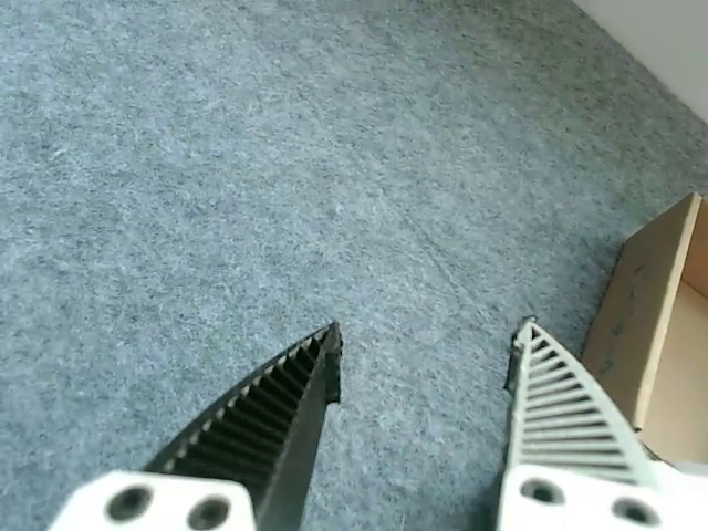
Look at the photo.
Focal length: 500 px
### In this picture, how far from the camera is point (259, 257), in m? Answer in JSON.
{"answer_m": 0.231}

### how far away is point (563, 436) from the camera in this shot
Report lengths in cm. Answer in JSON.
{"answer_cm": 8.9}

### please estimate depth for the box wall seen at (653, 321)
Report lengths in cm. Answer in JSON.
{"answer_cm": 21.6}

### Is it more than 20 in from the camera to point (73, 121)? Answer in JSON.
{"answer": false}

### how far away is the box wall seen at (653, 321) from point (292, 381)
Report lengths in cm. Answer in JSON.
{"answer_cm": 17.8}

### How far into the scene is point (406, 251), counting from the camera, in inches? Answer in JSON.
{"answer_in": 10.1}

